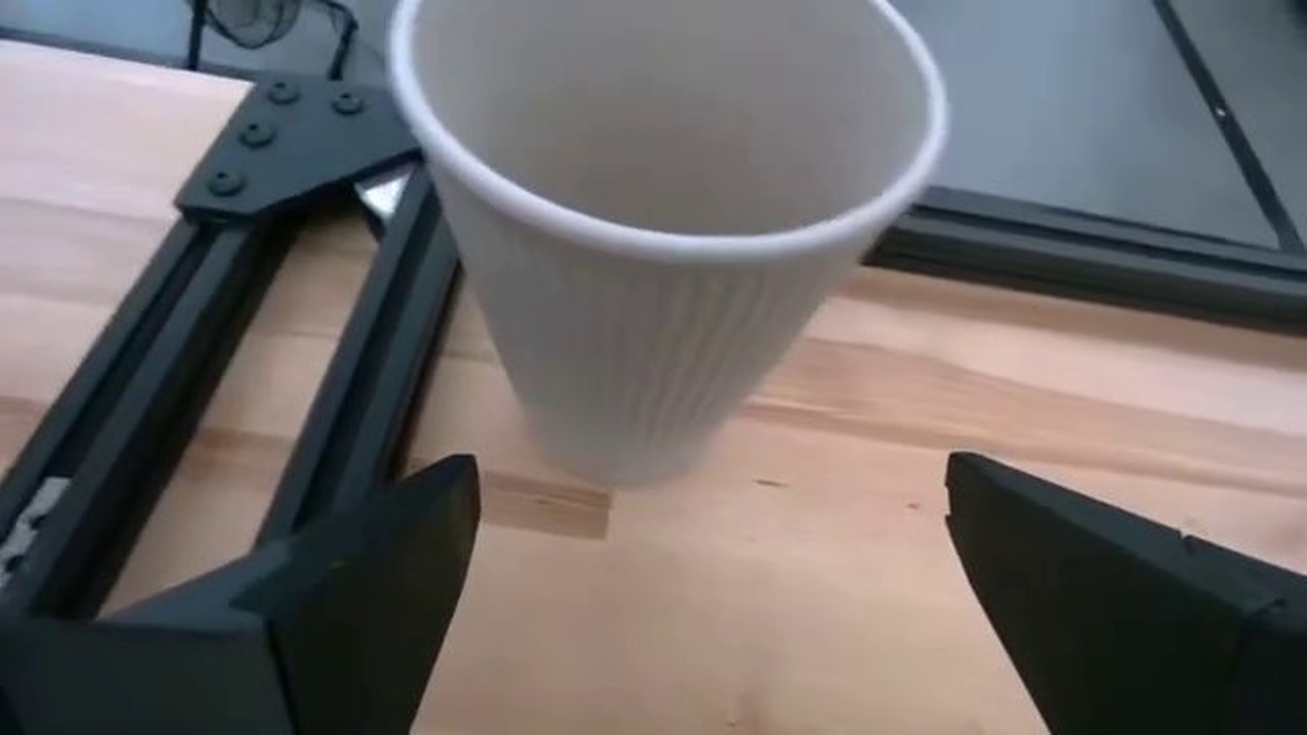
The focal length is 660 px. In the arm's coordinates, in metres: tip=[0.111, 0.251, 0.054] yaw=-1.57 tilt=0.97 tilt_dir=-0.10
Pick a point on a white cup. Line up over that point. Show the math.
White cup: pixel (683, 145)
Spot straight below the gripper: (661, 602)
Error right in the picture ≈ -0.007 m (measured in the arm's xy plane; from this camera angle, the point appears right of the landing spot)
Error up in the picture ≈ 0.073 m
Picture right, in the arm's axes = (cos(yaw), sin(yaw)) = (cos(-1.57), sin(-1.57)) = (0.001, -1.000)
Picture up, in the arm's axes = (-sin(yaw), cos(yaw)) = (1.000, 0.001)
Move = error right · picture right + error up · picture up = -0.007 · (0.001, -1.000) + 0.073 · (1.000, 0.001) = (0.073, 0.007) m
New position = tip + move = (0.111, 0.251) + (0.073, 0.007) = (0.184, 0.258) m
Distance to move = √(0.073² + 0.007²) = 0.073 m
Already lined up (within 0.02 m)? 0.073 ≥ 0.02, so no
